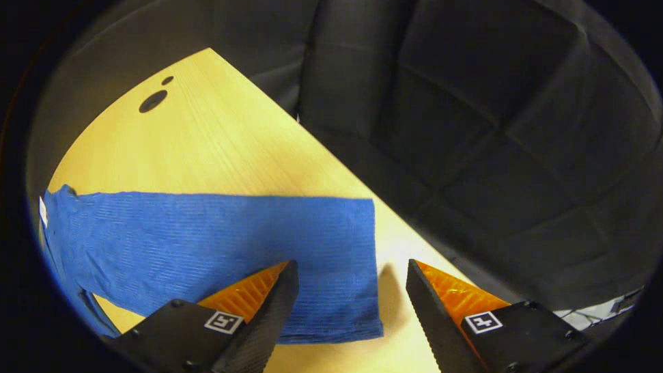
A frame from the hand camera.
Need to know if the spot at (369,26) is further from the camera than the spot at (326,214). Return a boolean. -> true
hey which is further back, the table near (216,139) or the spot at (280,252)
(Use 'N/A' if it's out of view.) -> the table near (216,139)
